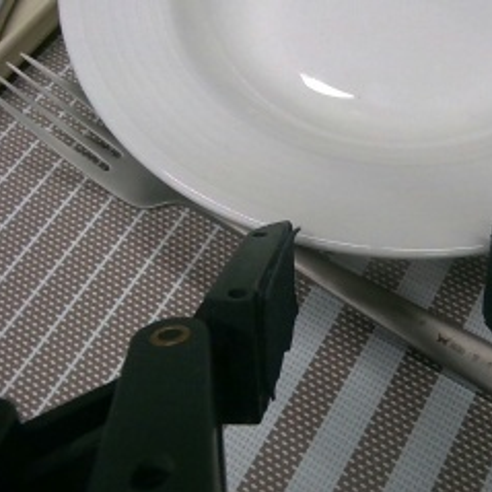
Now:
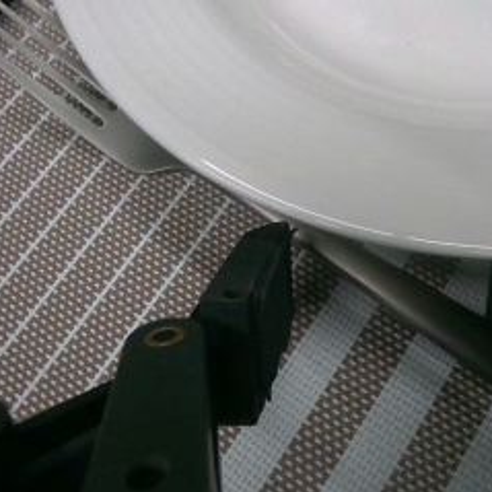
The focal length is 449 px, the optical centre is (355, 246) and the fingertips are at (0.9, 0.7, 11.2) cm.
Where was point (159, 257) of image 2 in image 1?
[161, 276]
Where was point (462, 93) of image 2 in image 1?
[404, 136]
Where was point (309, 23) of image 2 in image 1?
[278, 84]
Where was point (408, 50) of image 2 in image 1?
[358, 103]
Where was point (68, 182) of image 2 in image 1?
[80, 218]
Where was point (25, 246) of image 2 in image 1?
[44, 273]
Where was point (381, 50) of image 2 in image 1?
[336, 103]
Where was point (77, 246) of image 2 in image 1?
[89, 270]
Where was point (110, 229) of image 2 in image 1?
[117, 255]
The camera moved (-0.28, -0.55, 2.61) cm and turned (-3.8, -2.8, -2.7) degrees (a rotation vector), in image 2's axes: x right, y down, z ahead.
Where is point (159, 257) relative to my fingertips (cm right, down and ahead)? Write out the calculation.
In image 1: (161, 276)
Lens distortion: small
Corrected for the turn = (161, 276) rotated by (3.8, 2.8, 2.7) degrees = (186, 237)
Disparity in x = 186 - 159 = 27 px
Pixels from centre = 186 - 355 = -169 px
Depth = (focal length * move right - pixels from centre * move ahead) / disparity = (449 * (-0.28) - (-169) * 2.61) / 27 = (-125.72 - (-441.09)) / 27 = 315.37 / 27 = 11.7 cm
Right of the camera = (x - centre x) * depth / focal length = (159 - 355) * 11.7 / 449 = -5.1 cm
Down from the camera = (y - centre y) * depth / focal length = (257 - 246) * 11.7 / 449 = 0.3 cm
Offset = (right, down, depth) - fingertips = (-5.1, 0.3, 11.7) - (0.9, 0.7, 11.2) = (-6.0, -0.4, 0.5) cm
Is that point where the fingertips would close? no
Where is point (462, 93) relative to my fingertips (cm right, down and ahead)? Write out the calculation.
In image 1: (404, 136)
Lens distortion: small
Corrected for the turn = (404, 136) rotated by (3.8, 2.8, 2.7) degrees = (433, 106)
Disparity in x = 433 - 462 = -29 px
Pixels from centre = 433 - 355 = 78 px
Depth = (focal length * move right - pixels from centre * move ahead) / disparity = (449 * (-0.28) - 78 * 2.61) / (-29) = (-125.72 - 203.58) / (-29) = -329.3 / (-29) = 11.4 cm
Right of the camera = (x - centre x) * depth / focal length = (462 - 355) * 11.4 / 449 = 2.7 cm
Down from the camera = (y - centre y) * depth / focal length = (93 - 246) * 11.4 / 449 = -3.9 cm
Offset = (right, down, depth) - fingertips = (2.7, -3.9, 11.4) - (0.9, 0.7, 11.2) = (1.8, -4.6, 0.2) cm
Is that point where the fingertips would close? no
